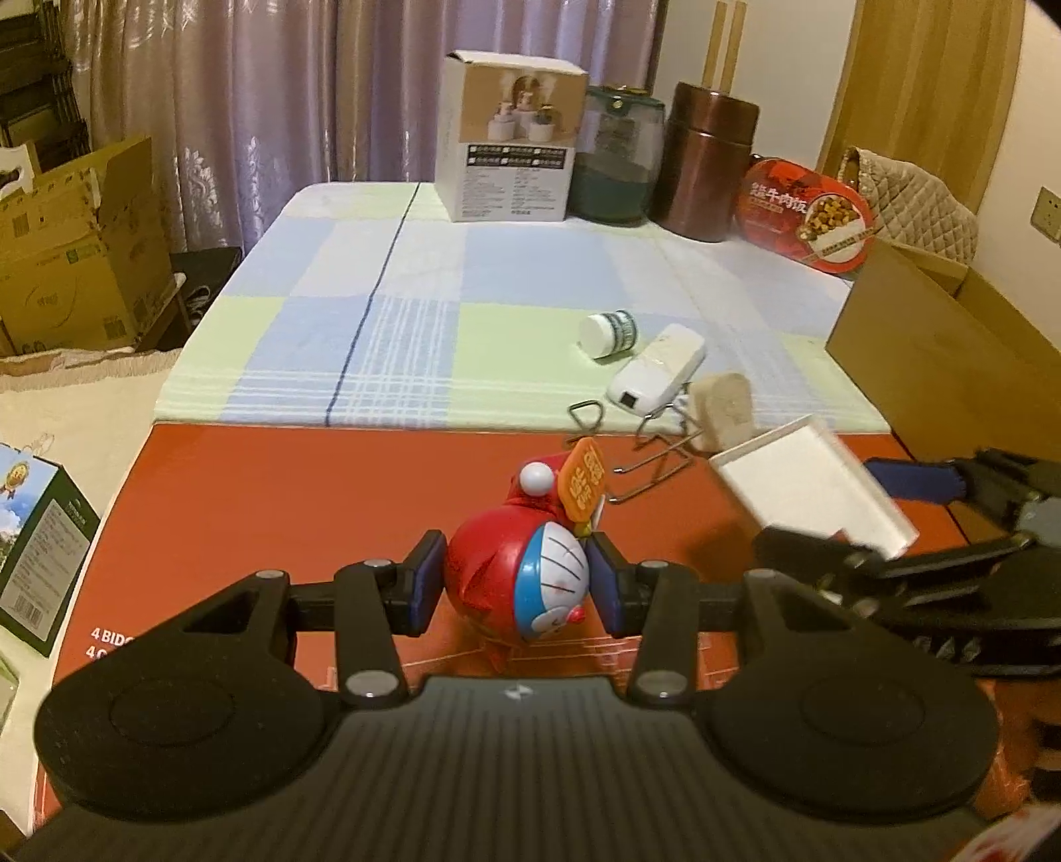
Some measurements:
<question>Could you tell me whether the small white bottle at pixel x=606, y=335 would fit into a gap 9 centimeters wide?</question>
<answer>yep</answer>
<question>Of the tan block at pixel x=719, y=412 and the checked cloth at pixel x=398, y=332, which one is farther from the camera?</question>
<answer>the checked cloth</answer>
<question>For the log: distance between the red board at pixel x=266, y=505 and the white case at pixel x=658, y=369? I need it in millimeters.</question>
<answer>263 millimeters</answer>
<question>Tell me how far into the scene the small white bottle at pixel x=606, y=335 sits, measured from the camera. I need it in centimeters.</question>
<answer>34.1 centimeters</answer>
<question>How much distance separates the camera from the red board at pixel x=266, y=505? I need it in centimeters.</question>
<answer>23.8 centimeters</answer>
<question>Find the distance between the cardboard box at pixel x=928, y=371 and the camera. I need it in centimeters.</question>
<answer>29.6 centimeters</answer>
